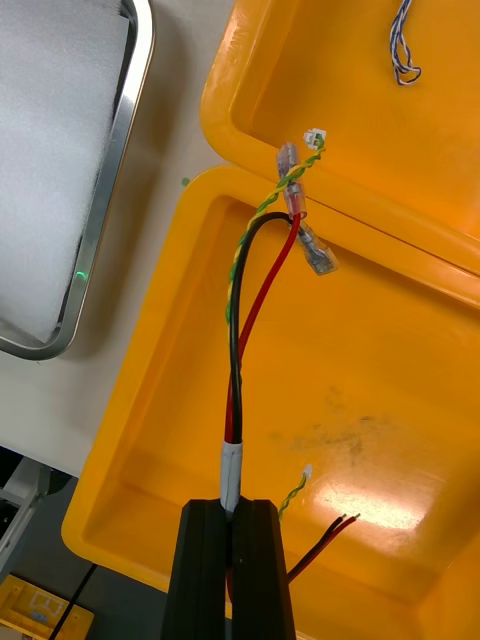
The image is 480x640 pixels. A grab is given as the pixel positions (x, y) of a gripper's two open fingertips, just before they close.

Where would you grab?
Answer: [[322, 507], [329, 550]]

